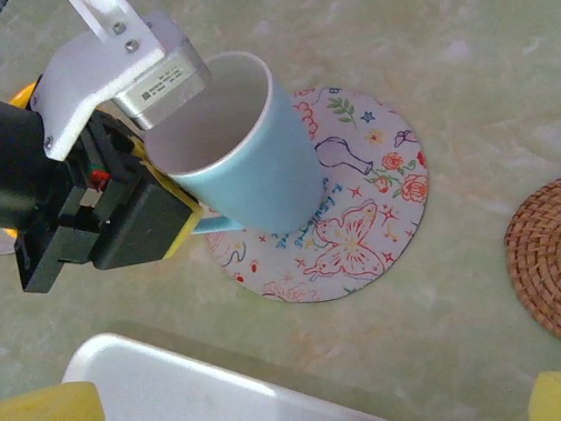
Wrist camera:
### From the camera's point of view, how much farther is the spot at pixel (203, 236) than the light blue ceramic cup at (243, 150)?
Roughly 13.2 centimeters

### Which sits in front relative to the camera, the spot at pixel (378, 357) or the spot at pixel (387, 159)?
The spot at pixel (378, 357)

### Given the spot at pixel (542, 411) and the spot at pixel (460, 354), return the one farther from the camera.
The spot at pixel (460, 354)

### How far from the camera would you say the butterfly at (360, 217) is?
Roughly 29.8 centimeters

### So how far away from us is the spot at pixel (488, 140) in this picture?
Roughly 28.2 centimeters

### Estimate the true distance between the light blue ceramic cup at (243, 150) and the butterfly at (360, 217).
Roughly 11.3 centimeters

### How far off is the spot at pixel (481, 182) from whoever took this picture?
Roughly 27.4 centimeters

